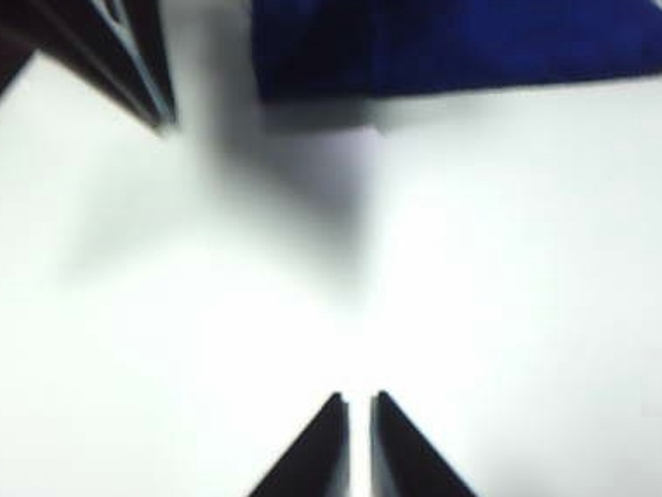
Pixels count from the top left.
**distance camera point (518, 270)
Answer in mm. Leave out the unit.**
260

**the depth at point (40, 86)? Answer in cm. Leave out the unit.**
37.3

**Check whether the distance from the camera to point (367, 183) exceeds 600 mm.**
no

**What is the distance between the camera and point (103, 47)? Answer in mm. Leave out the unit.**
156

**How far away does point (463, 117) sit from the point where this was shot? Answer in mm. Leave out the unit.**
325

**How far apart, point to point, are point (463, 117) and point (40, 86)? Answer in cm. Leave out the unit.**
19.9

